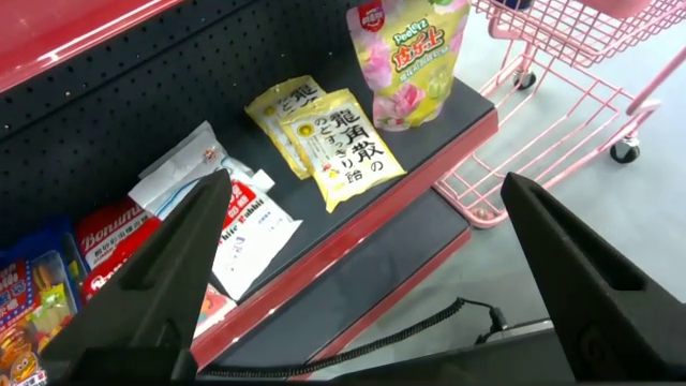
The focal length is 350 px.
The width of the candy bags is 12 cm.
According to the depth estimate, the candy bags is 54 cm from the camera.
